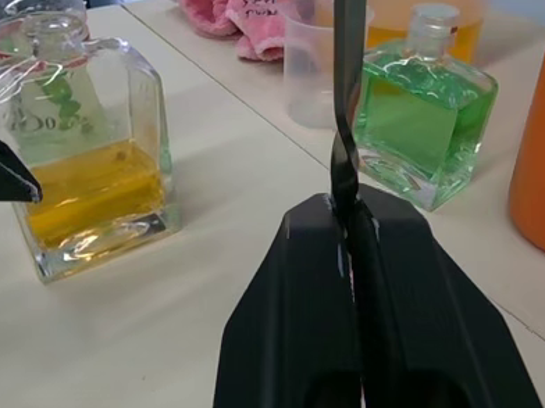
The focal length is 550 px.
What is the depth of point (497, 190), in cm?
40.3
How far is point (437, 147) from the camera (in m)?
0.364
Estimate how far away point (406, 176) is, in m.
0.386
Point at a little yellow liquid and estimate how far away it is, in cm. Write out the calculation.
Location: (103, 185)
Endpoints: (26, 215), (156, 168)
Apparent size = sqrt((156 - 26)**2 + (215 - 168)**2) = 138 px
Physical size ~ 7.2 cm
Distance from the camera = focal length * physical size / apparent size = 550 * 7.2 / 138 = 28.7 cm
